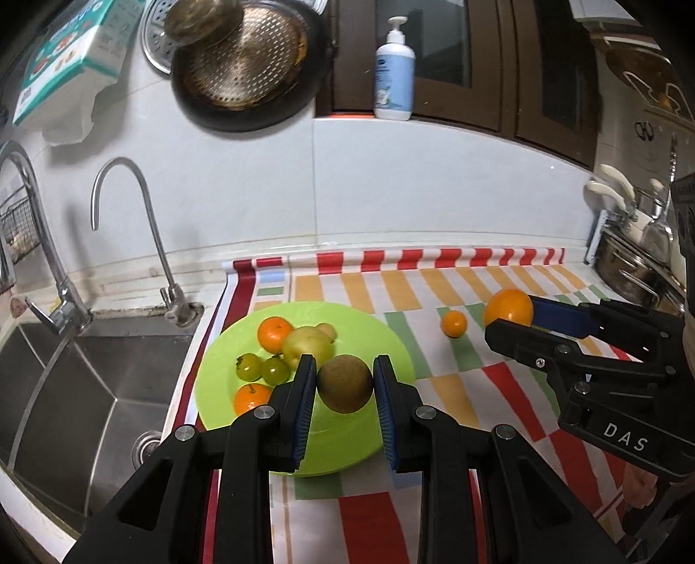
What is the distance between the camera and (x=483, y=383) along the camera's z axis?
255mm

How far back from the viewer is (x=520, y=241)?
474 mm

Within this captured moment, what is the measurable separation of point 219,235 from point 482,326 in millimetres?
427

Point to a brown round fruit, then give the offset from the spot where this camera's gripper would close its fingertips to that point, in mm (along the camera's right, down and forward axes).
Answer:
(344, 383), offset (0, 4, -18)

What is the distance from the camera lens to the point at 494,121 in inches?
15.32

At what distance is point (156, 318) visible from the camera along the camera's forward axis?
36.2 centimetres

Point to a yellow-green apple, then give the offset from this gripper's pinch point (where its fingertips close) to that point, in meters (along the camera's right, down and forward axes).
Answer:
(305,345), offset (-0.036, 0.012, 0.115)

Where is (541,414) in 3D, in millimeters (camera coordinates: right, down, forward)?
(213, 129, 211)

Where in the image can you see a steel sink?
(65,390)

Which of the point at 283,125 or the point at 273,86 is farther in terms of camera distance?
the point at 283,125

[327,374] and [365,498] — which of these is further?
[365,498]

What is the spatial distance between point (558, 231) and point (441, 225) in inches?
13.61

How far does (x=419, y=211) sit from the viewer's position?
423mm

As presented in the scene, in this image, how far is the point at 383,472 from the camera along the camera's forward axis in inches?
7.27

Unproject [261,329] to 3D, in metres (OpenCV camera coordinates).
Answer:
(-0.089, 0.037, 0.276)

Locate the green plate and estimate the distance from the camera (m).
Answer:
(382, 347), 0.288 m

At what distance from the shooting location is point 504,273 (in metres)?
0.454

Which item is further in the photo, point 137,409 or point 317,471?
point 137,409

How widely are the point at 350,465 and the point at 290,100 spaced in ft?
1.328

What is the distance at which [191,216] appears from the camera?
0.371 m

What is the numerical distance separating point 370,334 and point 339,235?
19.5cm
